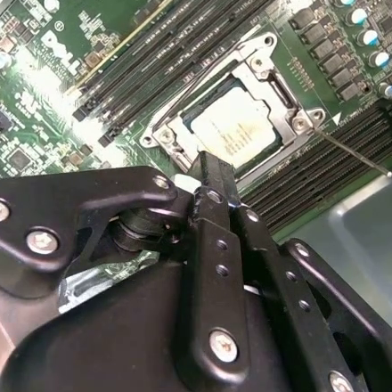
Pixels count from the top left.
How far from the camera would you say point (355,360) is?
About 4.0 inches.
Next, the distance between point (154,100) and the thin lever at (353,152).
About 5.3 inches.
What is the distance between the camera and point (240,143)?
About 8.8 inches.
